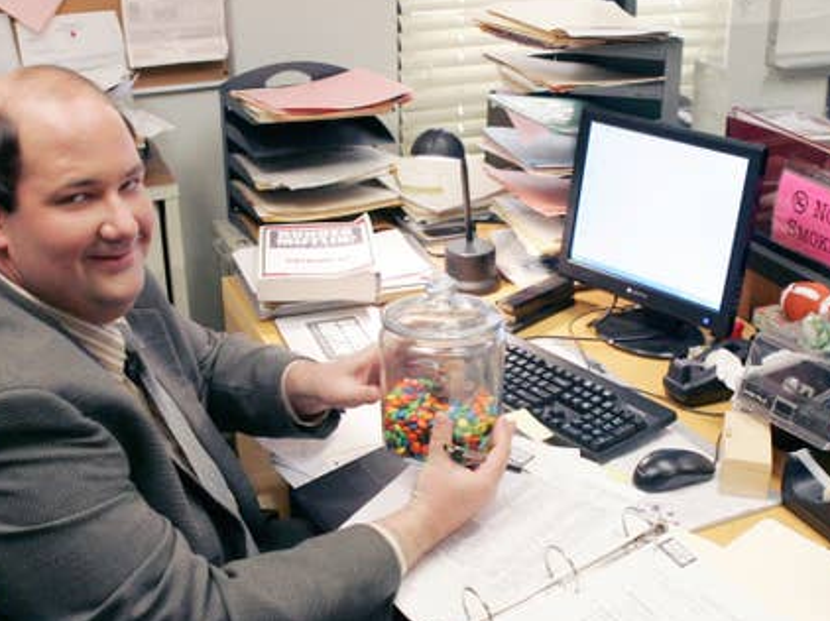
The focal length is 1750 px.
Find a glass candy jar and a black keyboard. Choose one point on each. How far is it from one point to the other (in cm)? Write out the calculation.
Glass candy jar: at (441, 370), depth ~ 241.0 cm
Black keyboard: at (579, 403), depth ~ 242.2 cm
Offset in the image plane ~ 19.6 cm
Depth offset = 242.2 - 241.0 = 1.2 cm
Straight-line distance = sqrt(offset in the image plane**2 + depth offset**2) = sqrt(19.6**2 + 1.2**2) = 19.6 cm
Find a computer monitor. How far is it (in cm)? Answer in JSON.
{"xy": [659, 228], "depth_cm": 260.1}
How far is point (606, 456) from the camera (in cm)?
232.0
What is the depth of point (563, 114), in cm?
286.2
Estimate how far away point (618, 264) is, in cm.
269.0
